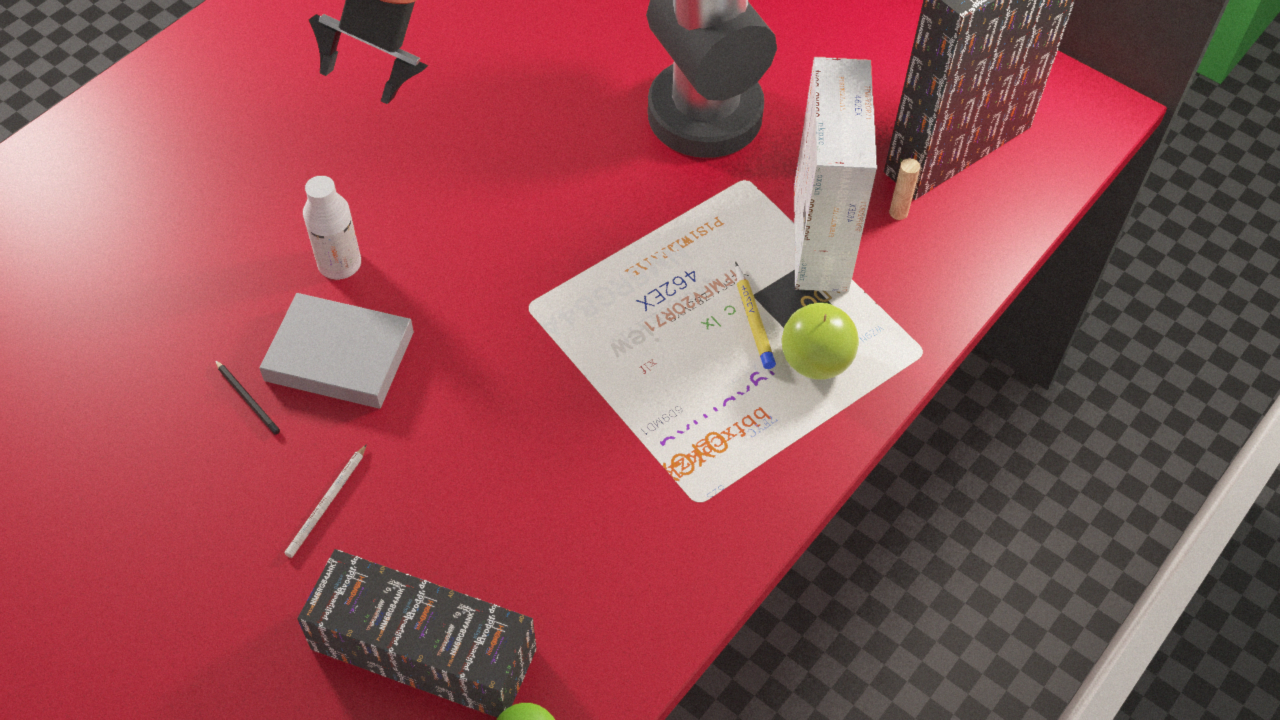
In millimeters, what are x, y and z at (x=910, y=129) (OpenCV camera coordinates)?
(301, -257, 1611)

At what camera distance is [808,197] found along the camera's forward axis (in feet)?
4.91

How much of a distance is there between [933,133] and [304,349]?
0.72 meters

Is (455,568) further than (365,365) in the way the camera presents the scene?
No

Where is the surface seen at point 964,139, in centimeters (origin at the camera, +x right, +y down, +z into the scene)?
(36.8, -25.0, 164.4)

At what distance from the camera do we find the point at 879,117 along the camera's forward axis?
5.733 feet

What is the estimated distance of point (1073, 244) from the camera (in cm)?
202.6

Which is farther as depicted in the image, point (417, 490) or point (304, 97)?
point (304, 97)

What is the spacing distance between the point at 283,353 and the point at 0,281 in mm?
350

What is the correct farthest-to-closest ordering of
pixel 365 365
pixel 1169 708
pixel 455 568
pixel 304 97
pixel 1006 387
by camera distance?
pixel 1006 387
pixel 1169 708
pixel 304 97
pixel 365 365
pixel 455 568

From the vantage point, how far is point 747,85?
1.64 m

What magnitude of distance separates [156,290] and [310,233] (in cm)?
19.3

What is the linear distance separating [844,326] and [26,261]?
0.90 meters

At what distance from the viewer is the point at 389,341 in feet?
5.00

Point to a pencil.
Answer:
(248, 399)

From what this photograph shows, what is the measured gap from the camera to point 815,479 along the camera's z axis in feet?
4.82

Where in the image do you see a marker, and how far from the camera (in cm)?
(754,320), 156.0 cm

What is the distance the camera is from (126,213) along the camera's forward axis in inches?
64.93

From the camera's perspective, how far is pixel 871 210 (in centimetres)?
166.6
